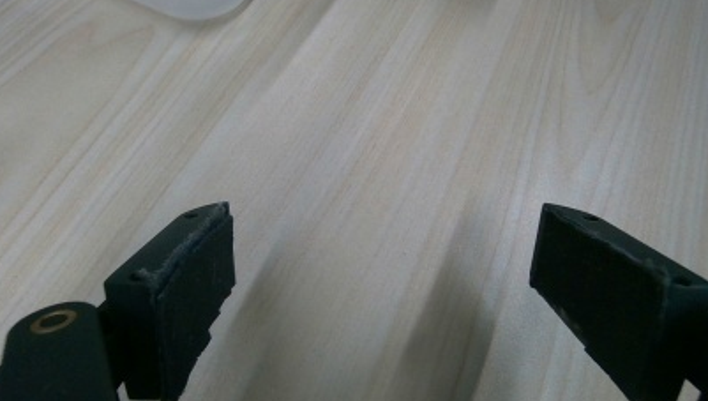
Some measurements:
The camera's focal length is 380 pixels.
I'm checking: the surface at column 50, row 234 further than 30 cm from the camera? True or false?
False
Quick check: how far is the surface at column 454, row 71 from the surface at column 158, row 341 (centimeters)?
13.7
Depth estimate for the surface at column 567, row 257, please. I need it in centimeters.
7.1
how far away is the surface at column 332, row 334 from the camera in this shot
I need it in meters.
0.111
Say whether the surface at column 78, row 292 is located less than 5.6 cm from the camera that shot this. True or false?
False
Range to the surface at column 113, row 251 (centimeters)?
11.6
